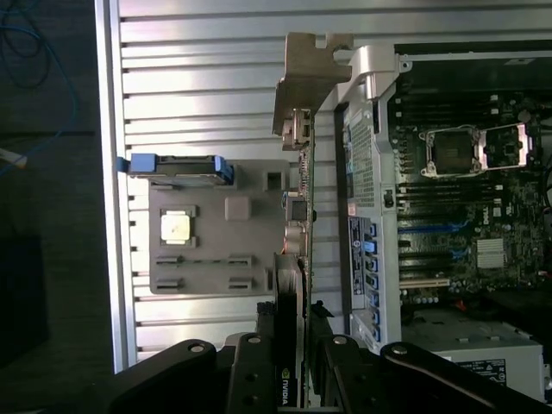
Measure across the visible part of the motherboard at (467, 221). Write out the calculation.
Physical size ≈ 30.5 cm
Opposite edges: (465, 92), (469, 294)
Apparent size = √((469 − 465)² + (294 − 92)²) = 202 px
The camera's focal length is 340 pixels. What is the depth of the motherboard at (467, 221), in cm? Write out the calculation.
Depth = focal length × physical size ÷ apparent size = 340 × 30.5 ÷ 202 = 51.3 cm
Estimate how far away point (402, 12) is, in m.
0.52
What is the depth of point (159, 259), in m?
0.49
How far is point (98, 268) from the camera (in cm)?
133.9
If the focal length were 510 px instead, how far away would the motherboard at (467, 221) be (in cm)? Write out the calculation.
Depth = focal length × physical size ÷ apparent size = 510 × 30.5 ÷ 202 = 77.0 cm
